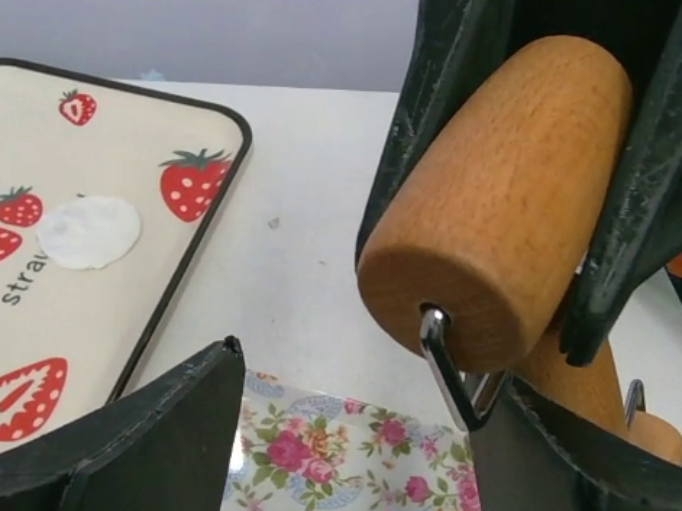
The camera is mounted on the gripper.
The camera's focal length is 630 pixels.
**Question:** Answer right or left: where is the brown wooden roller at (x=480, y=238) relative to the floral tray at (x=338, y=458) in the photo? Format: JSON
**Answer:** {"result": "right"}

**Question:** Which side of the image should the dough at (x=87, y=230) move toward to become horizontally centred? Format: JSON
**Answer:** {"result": "right"}

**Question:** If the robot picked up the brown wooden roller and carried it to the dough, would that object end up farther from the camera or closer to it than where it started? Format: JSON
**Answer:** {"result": "farther"}

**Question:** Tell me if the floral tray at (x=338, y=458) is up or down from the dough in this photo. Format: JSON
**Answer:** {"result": "down"}

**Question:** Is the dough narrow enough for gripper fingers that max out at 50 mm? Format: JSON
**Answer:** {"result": false}

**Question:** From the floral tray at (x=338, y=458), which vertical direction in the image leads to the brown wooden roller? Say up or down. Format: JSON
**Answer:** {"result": "up"}

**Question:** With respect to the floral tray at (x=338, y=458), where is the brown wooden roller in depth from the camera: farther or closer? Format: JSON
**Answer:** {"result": "closer"}

